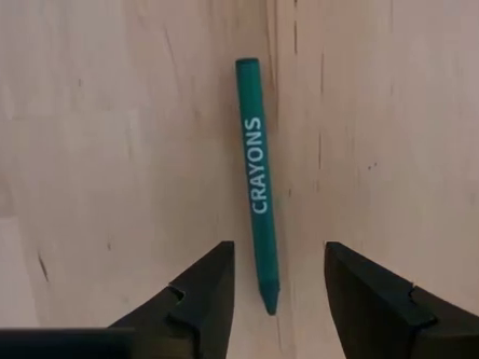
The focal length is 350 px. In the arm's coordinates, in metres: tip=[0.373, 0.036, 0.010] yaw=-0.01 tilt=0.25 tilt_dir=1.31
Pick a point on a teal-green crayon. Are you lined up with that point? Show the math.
Teal-green crayon: pixel (258, 204)
Where the gripper would land: (280, 245)
Error right in the picture ≈ -0.008 m
Error up in the picture ≈ 0.015 m
Picture right, in the arm's axes = (cos(yaw), sin(yaw)) = (cos(-0.01), sin(-0.01)) = (1.000, -0.010)
Picture up, in the arm's axes = (-sin(yaw), cos(yaw)) = (0.010, 1.000)
Move = error right · picture right + error up · picture up = -0.008 · (1.000, -0.010) + 0.015 · (0.010, 1.000) = (-0.008, 0.015) m
New position = tip + move = (0.373, 0.036) + (-0.008, 0.015) = (0.365, 0.051) m
Length of the move = √((-0.008)² + 0.015²) = 0.017 m
Lined up (within 0.02 m)? 0.017 < 0.02, so yes
